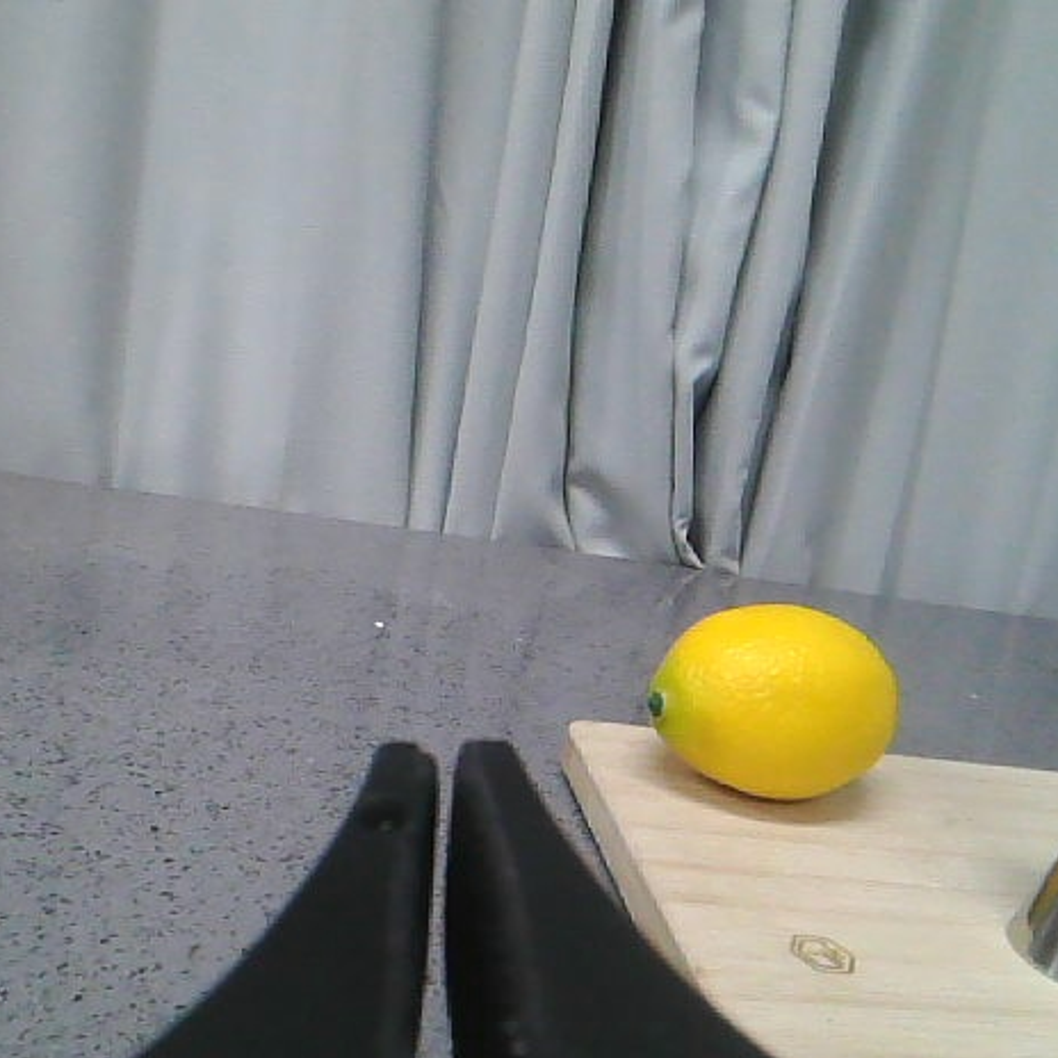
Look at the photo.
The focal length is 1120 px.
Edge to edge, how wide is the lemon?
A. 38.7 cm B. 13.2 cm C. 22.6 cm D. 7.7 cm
D
